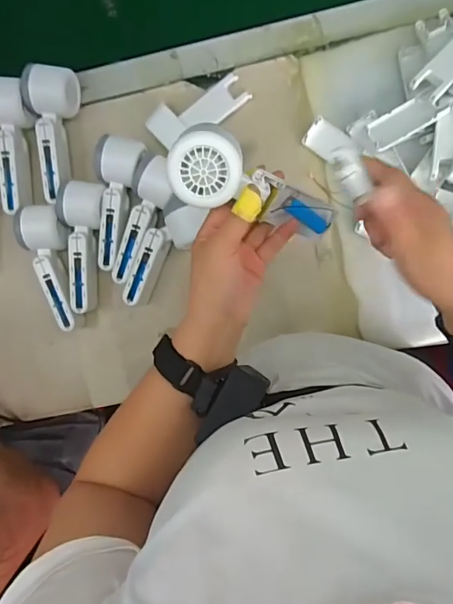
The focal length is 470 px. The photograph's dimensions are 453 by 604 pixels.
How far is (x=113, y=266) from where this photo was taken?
2.010 feet

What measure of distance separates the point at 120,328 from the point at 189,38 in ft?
1.292

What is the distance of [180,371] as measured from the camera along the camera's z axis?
38.2 centimetres

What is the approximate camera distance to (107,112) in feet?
2.066

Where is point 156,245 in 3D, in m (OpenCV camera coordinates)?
(-0.088, -0.071, 0.604)

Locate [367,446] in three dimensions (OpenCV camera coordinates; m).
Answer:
(0.081, 0.083, 0.263)

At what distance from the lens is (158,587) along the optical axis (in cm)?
22.7

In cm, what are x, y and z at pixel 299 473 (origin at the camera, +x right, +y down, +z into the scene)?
(4.1, 9.5, 25.5)

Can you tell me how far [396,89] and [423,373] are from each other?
1.168ft

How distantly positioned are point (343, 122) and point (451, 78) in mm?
130

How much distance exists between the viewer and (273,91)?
60.9 cm

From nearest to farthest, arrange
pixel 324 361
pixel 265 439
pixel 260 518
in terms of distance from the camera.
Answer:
pixel 260 518, pixel 265 439, pixel 324 361

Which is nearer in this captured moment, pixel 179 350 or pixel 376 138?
pixel 179 350

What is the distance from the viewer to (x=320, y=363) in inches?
18.18

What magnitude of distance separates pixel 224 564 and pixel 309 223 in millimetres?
294

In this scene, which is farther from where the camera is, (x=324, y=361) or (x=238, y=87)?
(x=238, y=87)

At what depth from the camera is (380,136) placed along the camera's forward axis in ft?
1.864

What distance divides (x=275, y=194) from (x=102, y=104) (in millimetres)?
353

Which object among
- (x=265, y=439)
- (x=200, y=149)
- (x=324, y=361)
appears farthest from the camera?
(x=324, y=361)

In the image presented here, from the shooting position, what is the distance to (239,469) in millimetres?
264

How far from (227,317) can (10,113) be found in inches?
17.23

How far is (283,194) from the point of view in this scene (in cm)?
40.0

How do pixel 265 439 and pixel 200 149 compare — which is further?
pixel 200 149
